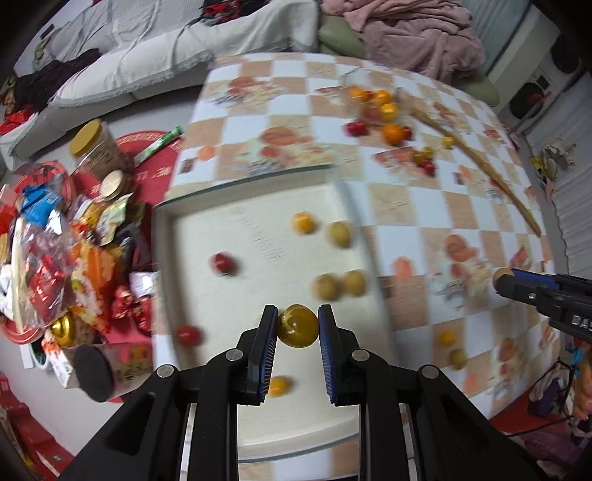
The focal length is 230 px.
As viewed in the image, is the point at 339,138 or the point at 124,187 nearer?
the point at 339,138

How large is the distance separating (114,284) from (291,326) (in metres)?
0.40

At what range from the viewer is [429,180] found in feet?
0.98

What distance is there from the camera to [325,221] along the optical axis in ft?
0.86

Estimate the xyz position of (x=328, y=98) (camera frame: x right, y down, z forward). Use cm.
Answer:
(5.2, -26.9, 33.2)

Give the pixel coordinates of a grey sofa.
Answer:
(147, 55)

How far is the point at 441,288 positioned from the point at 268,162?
28.0 cm

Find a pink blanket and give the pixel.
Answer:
[414, 33]

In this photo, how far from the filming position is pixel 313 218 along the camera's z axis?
0.806 ft

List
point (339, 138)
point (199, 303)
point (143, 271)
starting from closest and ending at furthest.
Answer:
point (199, 303)
point (339, 138)
point (143, 271)

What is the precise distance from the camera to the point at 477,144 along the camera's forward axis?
34.8cm

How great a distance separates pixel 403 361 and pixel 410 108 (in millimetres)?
375

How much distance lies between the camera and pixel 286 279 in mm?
238

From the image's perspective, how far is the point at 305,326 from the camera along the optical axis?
0.11 m

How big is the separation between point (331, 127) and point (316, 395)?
0.36 meters

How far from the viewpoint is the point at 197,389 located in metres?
0.06

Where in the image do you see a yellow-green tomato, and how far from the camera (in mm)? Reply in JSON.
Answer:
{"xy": [298, 326], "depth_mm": 113}

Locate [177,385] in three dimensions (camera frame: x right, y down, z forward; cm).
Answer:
(-4.1, 4.6, 6.1)

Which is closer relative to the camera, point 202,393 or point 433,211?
point 202,393

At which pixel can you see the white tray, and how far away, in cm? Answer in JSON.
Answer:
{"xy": [164, 229], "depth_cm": 22.9}

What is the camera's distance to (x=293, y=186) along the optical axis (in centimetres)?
26.6
